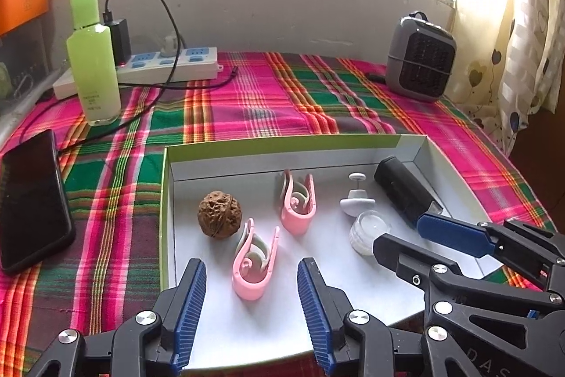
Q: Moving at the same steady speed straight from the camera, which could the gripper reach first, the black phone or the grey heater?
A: the black phone
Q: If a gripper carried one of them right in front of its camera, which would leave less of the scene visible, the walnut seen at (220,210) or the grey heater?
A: the grey heater
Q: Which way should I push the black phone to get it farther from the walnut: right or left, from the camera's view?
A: left
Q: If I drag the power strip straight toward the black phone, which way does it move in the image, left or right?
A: left
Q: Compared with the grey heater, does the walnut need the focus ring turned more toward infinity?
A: no
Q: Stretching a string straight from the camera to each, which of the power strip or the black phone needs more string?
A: the power strip
